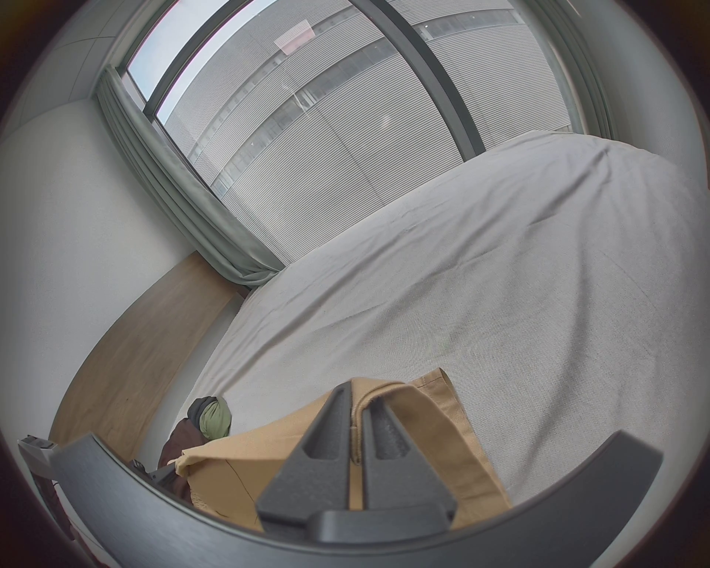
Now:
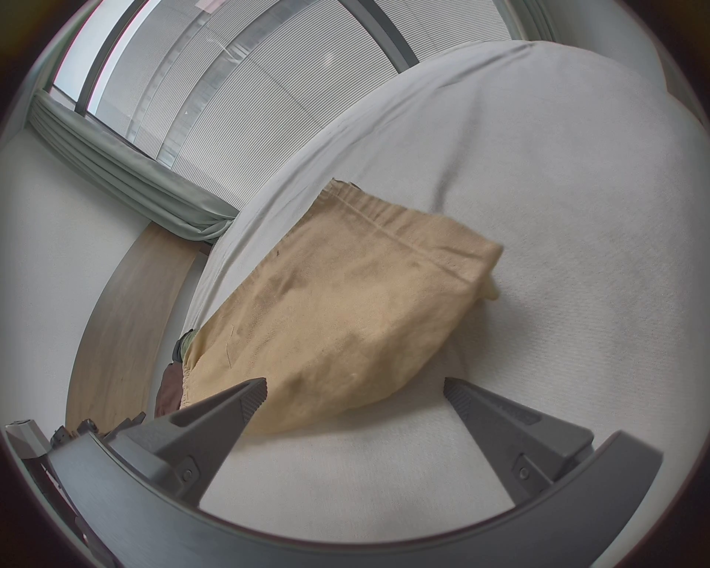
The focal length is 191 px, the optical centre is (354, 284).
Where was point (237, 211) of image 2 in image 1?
[282, 265]
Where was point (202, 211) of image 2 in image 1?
[248, 257]
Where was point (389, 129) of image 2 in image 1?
[480, 276]
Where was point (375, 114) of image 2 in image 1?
[454, 228]
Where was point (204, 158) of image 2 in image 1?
[260, 206]
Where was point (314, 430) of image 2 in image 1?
out of view
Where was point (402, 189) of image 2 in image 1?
[499, 413]
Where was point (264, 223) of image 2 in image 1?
[316, 322]
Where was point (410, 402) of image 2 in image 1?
out of view
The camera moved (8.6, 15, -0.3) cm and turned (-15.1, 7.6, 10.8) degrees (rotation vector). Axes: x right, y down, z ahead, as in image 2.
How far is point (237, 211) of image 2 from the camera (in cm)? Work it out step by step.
Match in image 1: (282, 265)
Lens distortion: too large to triangulate
Estimated depth ≈ 110.3 cm
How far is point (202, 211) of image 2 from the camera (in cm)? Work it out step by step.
Match in image 1: (248, 257)
Lens distortion: too large to triangulate
Estimated depth ≈ 94.3 cm
